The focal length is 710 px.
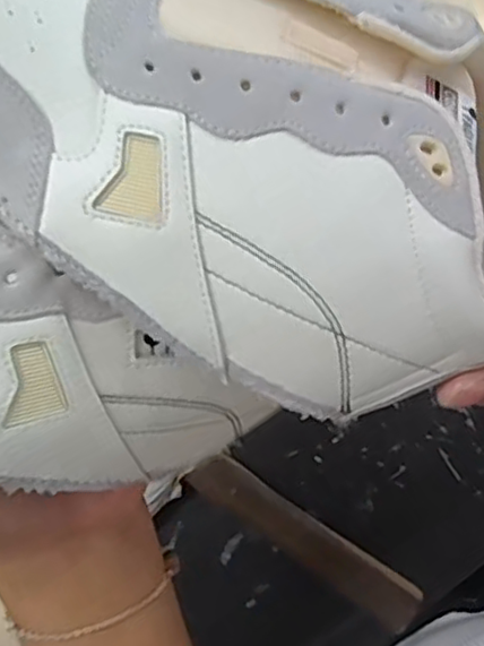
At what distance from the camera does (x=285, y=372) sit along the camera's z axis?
21.7 centimetres

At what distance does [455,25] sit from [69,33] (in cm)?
12.5

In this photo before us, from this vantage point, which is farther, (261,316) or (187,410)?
(187,410)

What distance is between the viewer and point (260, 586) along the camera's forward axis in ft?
1.45

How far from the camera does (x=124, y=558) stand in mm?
271

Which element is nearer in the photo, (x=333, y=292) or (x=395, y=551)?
(x=333, y=292)

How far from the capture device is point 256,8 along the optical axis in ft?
0.70

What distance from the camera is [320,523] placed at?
431 millimetres

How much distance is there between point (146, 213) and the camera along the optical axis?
0.20m

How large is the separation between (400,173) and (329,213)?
0.94 inches

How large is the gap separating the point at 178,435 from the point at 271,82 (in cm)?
11.8

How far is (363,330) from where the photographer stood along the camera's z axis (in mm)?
213

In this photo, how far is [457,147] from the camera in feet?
0.67

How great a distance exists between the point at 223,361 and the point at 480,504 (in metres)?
0.29

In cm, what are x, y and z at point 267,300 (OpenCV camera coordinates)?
(0.8, -0.7, 20.7)

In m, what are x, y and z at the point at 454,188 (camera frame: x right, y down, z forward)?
(0.063, -0.040, 0.204)

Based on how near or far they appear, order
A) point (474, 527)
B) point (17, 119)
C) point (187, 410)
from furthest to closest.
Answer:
point (474, 527) > point (187, 410) > point (17, 119)

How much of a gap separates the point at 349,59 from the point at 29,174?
10.3cm

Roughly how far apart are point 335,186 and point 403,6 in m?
0.07

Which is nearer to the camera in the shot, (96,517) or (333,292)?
(333,292)

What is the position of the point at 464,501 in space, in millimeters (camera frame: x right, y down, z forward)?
(140, 111, 441)

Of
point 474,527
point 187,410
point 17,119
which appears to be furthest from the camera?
point 474,527

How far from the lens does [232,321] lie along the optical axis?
0.21 meters
